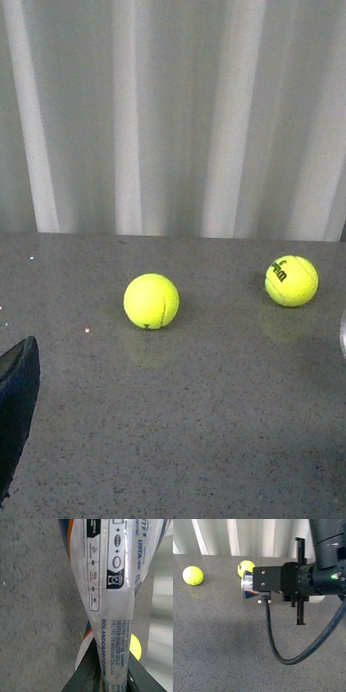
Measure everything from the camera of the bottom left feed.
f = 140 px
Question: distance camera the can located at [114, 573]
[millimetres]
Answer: Its depth is about 57 millimetres.

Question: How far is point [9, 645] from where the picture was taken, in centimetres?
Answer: Somewhere near 16.8 centimetres.

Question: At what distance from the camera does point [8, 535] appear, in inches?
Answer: Roughly 6.0 inches from the viewpoint.

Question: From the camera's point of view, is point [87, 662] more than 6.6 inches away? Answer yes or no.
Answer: No.

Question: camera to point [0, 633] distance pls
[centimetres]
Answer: 16.0 centimetres from the camera.

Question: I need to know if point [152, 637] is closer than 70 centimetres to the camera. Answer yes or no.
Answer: Yes.

